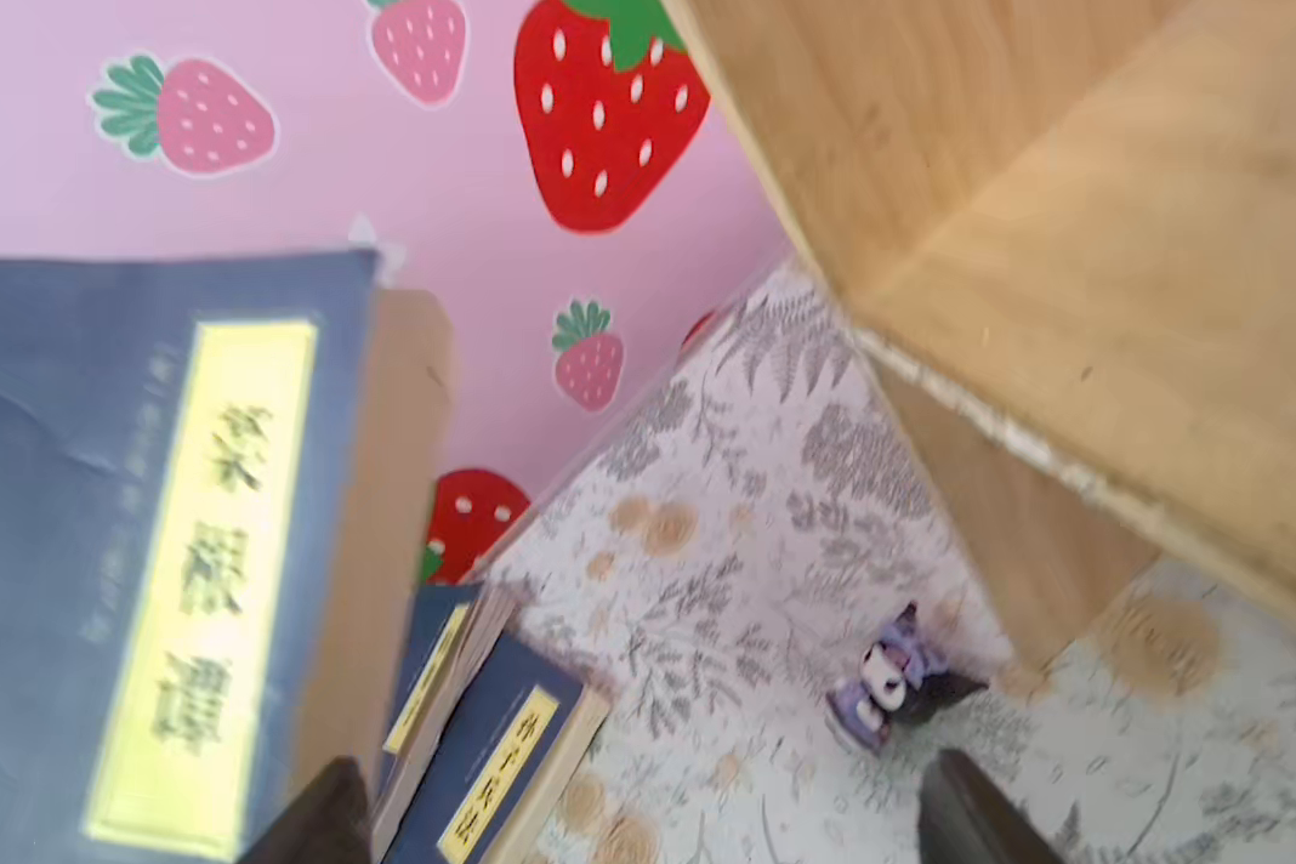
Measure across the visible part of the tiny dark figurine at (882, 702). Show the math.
True span ≈ 5.4 cm
Endpoints: (845, 736), (938, 653)
Span in pixels = sqrt((938 - 845)^2 + (736 - 653)^2) = 125 px
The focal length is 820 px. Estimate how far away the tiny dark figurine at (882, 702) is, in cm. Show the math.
Depth = focal length * true span / span in pixels = 820 * 5.4 / 125 = 35.4 cm
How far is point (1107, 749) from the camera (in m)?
0.324
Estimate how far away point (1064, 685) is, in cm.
34.8
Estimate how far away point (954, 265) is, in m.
0.232
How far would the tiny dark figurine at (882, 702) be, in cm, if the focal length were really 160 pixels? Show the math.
Depth = focal length * true span / span in pixels = 160 * 5.4 / 125 = 6.9 cm
